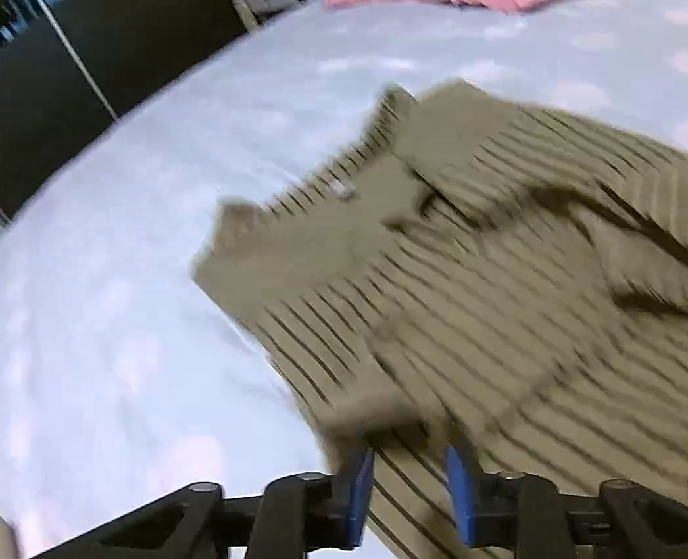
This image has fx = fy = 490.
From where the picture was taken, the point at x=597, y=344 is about 8.8 inches away.
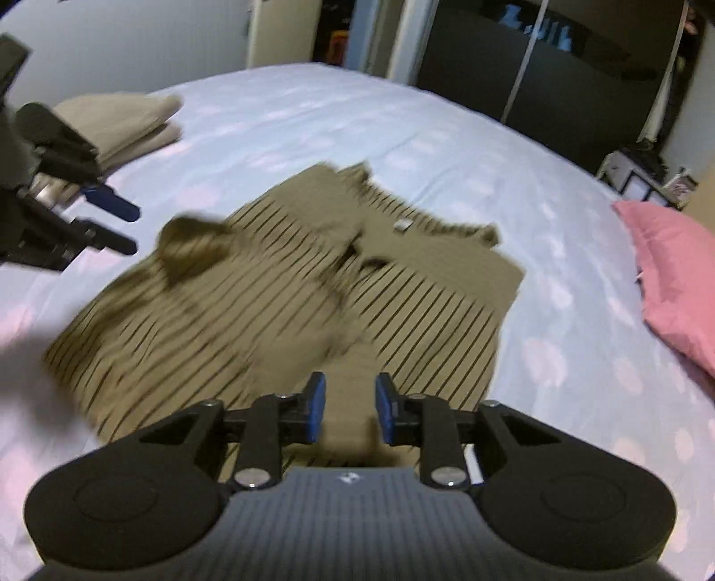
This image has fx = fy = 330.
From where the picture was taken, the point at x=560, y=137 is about 57.6 inches away.
